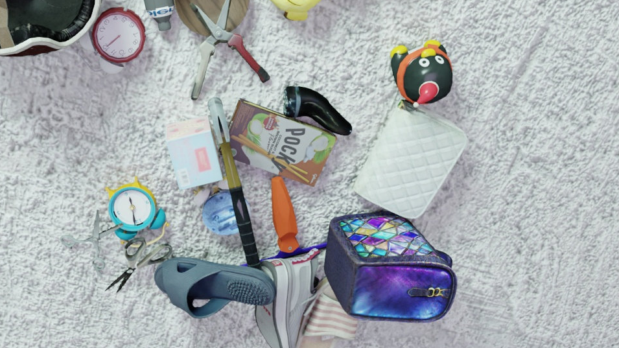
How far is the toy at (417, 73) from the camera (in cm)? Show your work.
Edge pixels: (428, 40), (428, 103)
Actual span across the view ~ 10.7 cm
Span in pixels = 103 - 40 = 63 px
Focal length ~ 590 px
Depth = focal length * actual span / span in pixels = 590 * 10.7 / 63 = 100.2 cm
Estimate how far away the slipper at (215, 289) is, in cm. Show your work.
Edge pixels: (154, 278), (275, 297)
Actual span across the view ~ 22.2 cm
Span in pixels = sqrt((275 - 154)**2 + (297 - 278)**2) = 122 px
Depth = focal length * actual span / span in pixels = 590 * 22.2 / 122 = 107.4 cm
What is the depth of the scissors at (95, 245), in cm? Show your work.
Edge pixels: (61, 237), (102, 269)
Actual span across the view ~ 9.7 cm
Span in pixels = sqrt((102 - 61)**2 + (269 - 237)**2) = 52 px
Depth = focal length * actual span / span in pixels = 590 * 9.7 / 52 = 110.1 cm
